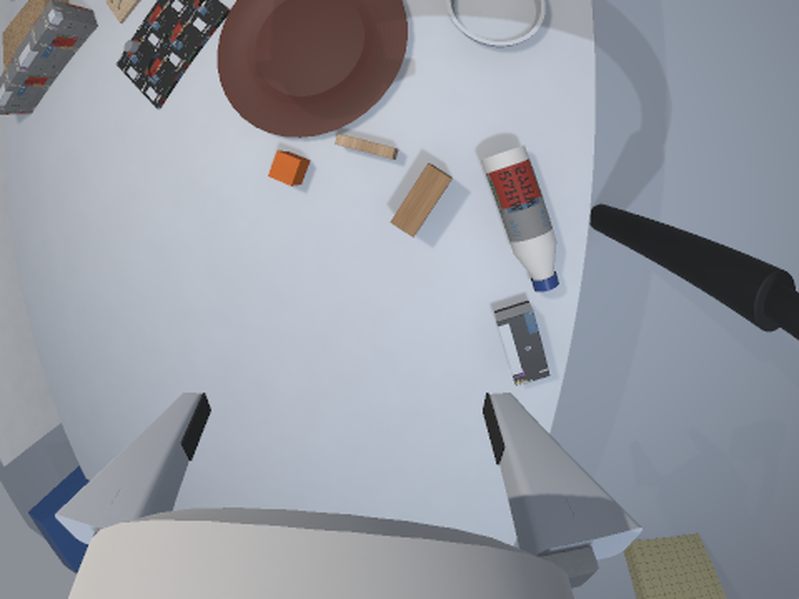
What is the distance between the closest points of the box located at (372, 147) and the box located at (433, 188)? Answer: 0.036m
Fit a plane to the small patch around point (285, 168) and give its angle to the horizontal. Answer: 1°
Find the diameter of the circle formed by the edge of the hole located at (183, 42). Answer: 0.027m
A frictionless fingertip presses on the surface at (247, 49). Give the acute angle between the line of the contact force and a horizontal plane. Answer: 74°
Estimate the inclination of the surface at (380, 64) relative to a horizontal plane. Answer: 8°
